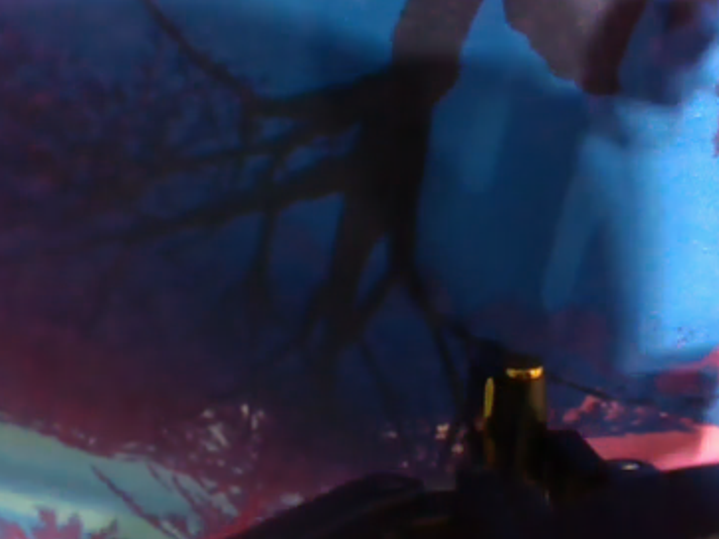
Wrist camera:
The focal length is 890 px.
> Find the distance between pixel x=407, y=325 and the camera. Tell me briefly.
8in.
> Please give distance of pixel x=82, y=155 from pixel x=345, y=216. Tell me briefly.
Roughly 2in.
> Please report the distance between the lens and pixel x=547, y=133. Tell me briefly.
I'd estimate 8in.
